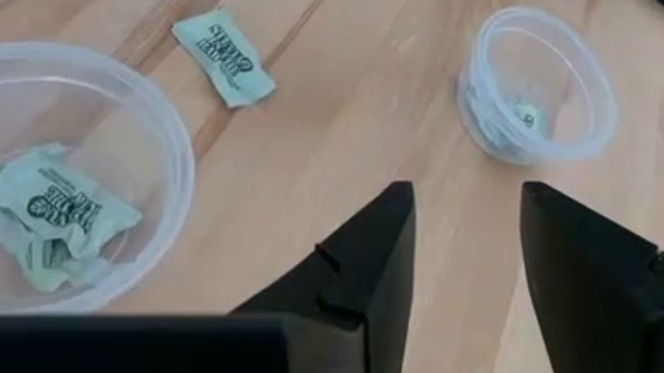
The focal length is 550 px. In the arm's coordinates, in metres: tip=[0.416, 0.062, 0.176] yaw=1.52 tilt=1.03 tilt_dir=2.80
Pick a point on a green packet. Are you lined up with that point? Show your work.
Green packet: pixel (58, 201)
Where the gripper would land if lowered vertically: (257, 360)
Offset right in the picture ≈ -0.095 m
Offset up in the picture ≈ 0.048 m
Picture right, in the arm's axes = (cos(yaw), sin(yaw)) = (cos(1.52), sin(1.52)) = (0.051, 0.999)
Picture up, in the arm's axes = (-sin(yaw), cos(yaw)) = (-0.999, 0.051)
Move = offset right * picture right + offset up * picture up = -0.095 * (0.051, 0.999) + 0.048 * (-0.999, 0.051) = (-0.053, -0.092) m
Goal = tip + move = (0.416, 0.062) + (-0.053, -0.092) = (0.363, -0.030) m
Length of the move = sqrt((-0.053)^2 + (-0.092)^2) = 0.106 m
Lined up (within 0.02 m)? 0.106 >= 0.02, so no
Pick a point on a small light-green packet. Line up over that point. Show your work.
Small light-green packet: pixel (210, 36)
Where the gripper would land if lowered vertically: (257, 360)
Offset right in the picture ≈ -0.056 m
Offset up in the picture ≈ 0.160 m
Picture right, in the arm's axes = (cos(yaw), sin(yaw)) = (cos(1.52), sin(1.52)) = (0.051, 0.999)
Picture up, in the arm's axes = (-sin(yaw), cos(yaw)) = (-0.999, 0.051)
Move = offset right * picture right + offset up * picture up = -0.056 * (0.051, 0.999) + 0.160 * (-0.999, 0.051) = (-0.163, -0.048) m
Goal = tip + move = (0.416, 0.062) + (-0.163, -0.048) = (0.253, 0.014) m
Length of the move = sqrt((-0.163)^2 + (-0.048)^2) = 0.170 m
Lined up before moving (within 0.02 m)? 0.170 >= 0.02, so no
